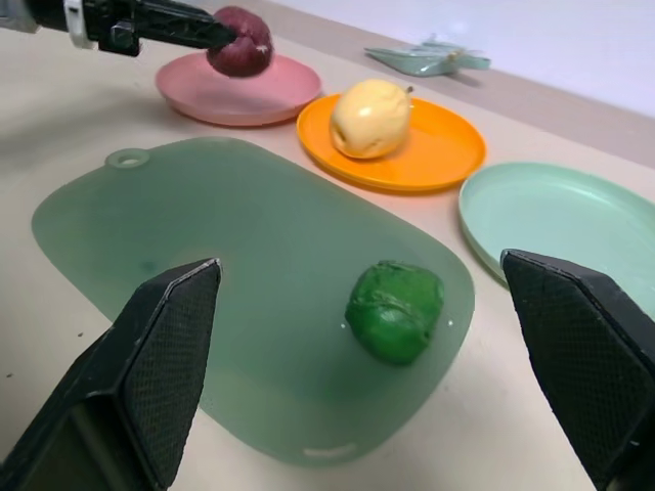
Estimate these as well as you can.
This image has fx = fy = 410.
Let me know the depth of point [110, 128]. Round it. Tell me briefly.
Approximately 40 cm.
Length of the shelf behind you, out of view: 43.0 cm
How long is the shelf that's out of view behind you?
The shelf behind you is 43.0 cm long.
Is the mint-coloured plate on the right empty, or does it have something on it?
It looks empty
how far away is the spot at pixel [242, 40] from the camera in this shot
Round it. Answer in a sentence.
It's 33 cm away.
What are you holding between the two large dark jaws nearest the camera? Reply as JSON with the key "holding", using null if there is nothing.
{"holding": null}
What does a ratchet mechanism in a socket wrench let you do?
It lets you keep turning a fastener in one direction without taking the wrench off between strokes.
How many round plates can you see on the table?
There are three round plates on the table.
